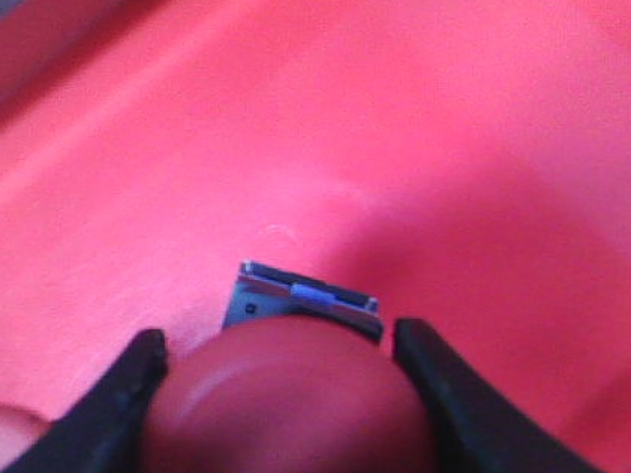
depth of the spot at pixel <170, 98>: 249 millimetres.
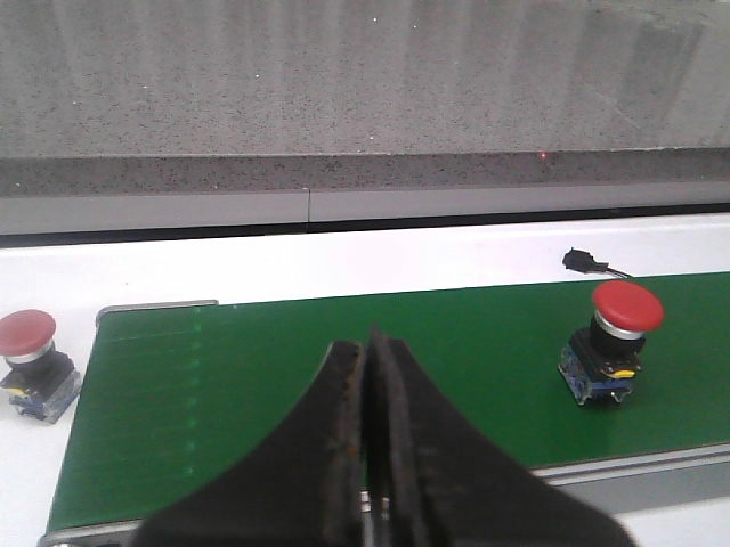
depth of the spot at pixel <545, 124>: 613 millimetres.
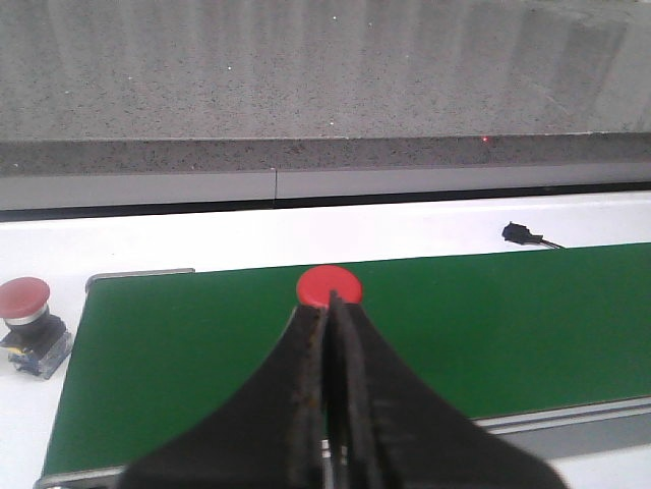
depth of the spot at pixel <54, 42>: 680 millimetres.
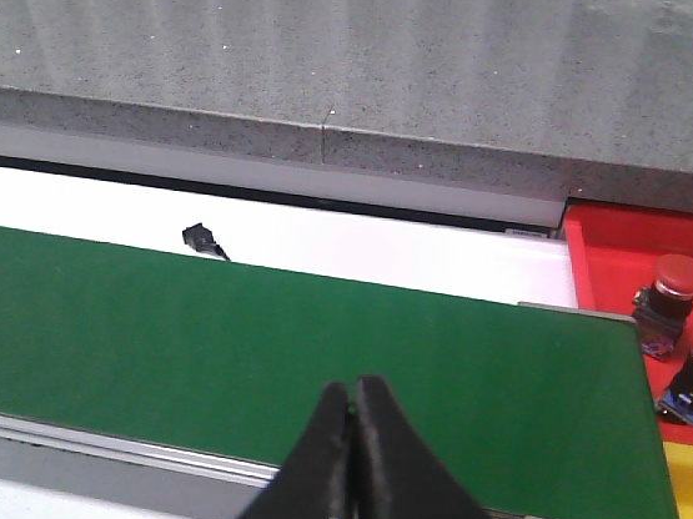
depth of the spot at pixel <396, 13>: 784 millimetres.
